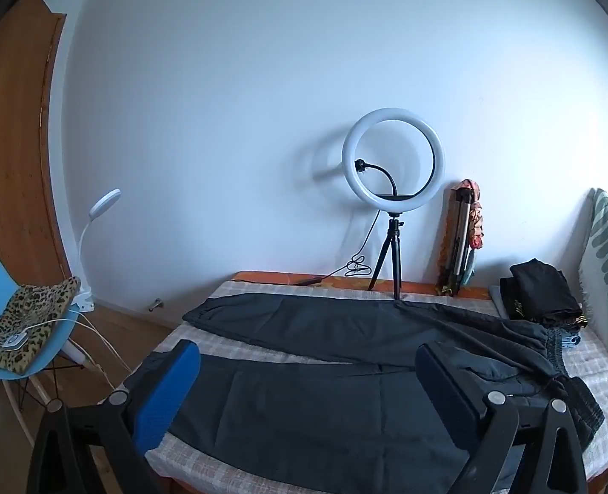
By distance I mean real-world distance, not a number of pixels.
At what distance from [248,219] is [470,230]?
2.139 ft

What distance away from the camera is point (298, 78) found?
2.017 ft

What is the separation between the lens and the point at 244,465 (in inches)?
9.36

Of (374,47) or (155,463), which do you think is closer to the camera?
(155,463)

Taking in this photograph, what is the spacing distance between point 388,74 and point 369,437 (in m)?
0.774

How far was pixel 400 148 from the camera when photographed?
0.609 m

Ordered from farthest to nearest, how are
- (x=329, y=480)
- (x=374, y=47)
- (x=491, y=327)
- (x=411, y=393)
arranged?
(x=374, y=47)
(x=491, y=327)
(x=411, y=393)
(x=329, y=480)

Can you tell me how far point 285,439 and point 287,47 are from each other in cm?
88.6

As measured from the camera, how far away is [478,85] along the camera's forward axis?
1.565ft

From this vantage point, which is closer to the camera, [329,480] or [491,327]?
[329,480]

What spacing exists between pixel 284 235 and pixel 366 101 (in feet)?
1.517

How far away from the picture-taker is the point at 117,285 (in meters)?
1.190

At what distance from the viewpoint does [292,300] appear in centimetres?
63.6

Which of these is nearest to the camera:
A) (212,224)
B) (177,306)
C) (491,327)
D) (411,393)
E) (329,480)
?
(329,480)

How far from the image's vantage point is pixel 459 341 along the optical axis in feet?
1.430

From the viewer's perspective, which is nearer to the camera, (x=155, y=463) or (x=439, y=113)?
(x=155, y=463)

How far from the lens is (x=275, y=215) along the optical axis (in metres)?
0.782

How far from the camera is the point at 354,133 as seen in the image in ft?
1.727

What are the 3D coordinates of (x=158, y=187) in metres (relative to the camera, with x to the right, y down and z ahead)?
(-0.558, -0.238, 0.873)

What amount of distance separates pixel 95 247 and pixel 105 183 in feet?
1.458

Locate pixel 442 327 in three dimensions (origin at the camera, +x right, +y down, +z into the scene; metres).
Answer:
(0.296, 0.167, 0.478)

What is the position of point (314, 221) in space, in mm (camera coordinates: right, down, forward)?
(30, -73, 755)

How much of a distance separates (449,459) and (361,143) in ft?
2.258
